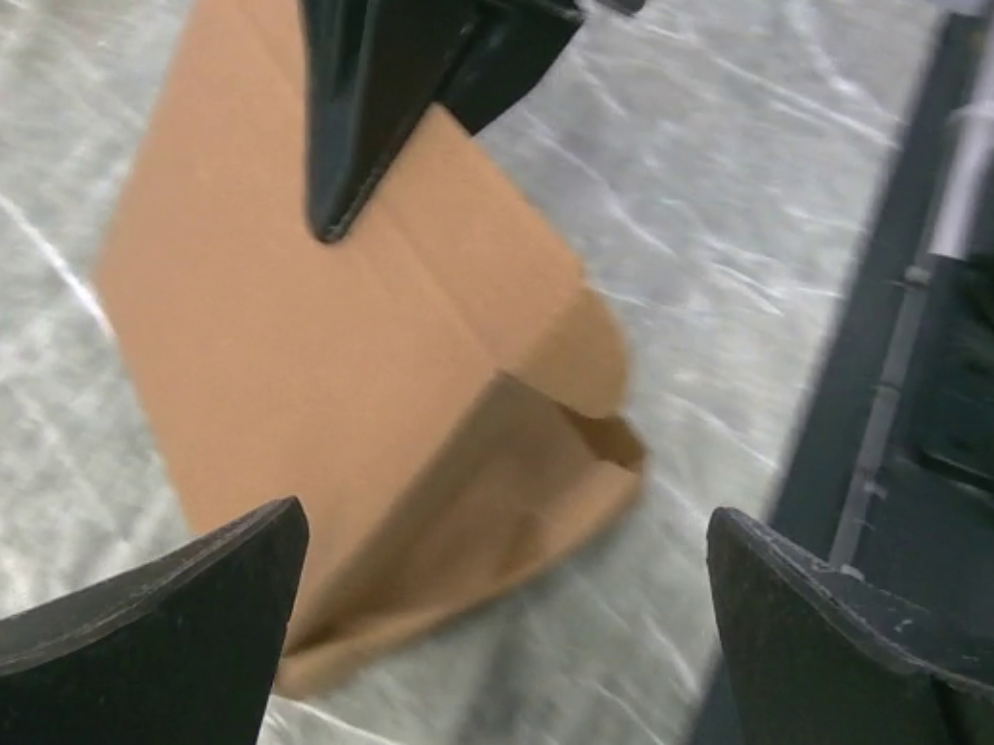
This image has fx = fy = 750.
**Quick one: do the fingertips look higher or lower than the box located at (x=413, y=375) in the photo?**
The fingertips are lower in the photo.

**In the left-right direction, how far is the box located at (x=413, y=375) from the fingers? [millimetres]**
Estimate: 24 mm left.

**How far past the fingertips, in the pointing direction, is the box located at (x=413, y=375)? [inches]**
1.8 in from the fingertips.

